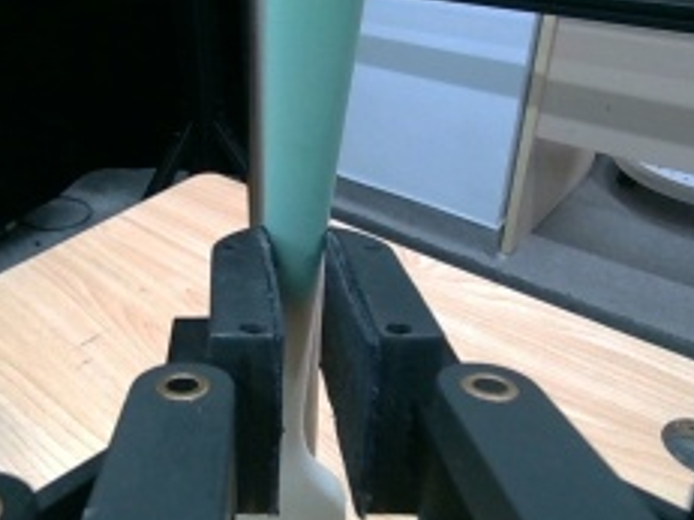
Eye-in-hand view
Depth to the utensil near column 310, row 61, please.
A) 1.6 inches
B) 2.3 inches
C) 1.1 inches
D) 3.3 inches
D

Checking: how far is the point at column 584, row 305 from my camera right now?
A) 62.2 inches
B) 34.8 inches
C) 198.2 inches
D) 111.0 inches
A

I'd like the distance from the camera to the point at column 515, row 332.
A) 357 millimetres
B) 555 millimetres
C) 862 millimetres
B

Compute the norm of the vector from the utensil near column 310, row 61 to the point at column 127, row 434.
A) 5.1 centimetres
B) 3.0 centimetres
A

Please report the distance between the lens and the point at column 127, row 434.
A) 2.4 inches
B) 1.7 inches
A

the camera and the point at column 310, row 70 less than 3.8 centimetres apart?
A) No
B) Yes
A

